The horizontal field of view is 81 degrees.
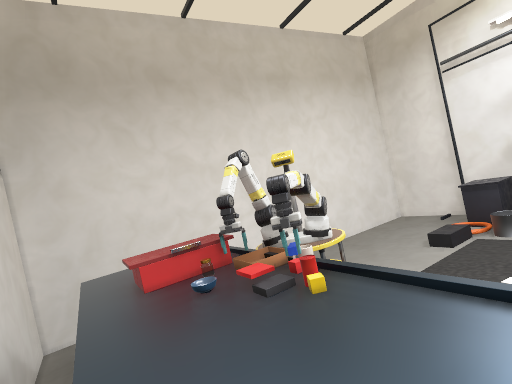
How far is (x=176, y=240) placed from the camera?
4.06 m

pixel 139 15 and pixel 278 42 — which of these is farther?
pixel 278 42

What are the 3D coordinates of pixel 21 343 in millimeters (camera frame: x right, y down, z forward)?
(-2006, 1296, 2551)

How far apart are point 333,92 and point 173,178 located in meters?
3.63

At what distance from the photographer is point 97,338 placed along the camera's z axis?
1.00m

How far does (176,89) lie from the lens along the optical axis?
4272 mm

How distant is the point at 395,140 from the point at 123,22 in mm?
5372

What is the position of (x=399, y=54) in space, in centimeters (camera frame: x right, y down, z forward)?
(282.1, -270.3, 586.2)

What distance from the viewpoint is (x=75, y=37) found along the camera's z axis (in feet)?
12.12

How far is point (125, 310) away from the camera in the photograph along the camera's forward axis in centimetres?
124.0

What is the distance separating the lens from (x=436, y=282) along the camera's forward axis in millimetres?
812

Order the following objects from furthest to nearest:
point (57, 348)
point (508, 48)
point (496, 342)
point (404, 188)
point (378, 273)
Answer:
point (404, 188) > point (508, 48) > point (57, 348) > point (378, 273) > point (496, 342)

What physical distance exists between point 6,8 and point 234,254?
3947mm

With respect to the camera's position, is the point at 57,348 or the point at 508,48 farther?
the point at 508,48

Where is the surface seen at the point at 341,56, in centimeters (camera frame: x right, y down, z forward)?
(174.0, -275.7, 606.7)

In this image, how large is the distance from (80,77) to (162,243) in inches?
90.92

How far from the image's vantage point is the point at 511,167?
471.0 cm

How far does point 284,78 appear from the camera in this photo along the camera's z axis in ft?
17.30

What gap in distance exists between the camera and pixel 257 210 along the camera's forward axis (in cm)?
186.9

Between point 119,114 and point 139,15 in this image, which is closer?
point 119,114

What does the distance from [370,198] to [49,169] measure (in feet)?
17.76

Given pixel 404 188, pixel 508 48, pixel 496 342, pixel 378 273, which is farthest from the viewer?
pixel 404 188

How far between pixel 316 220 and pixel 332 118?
14.598ft
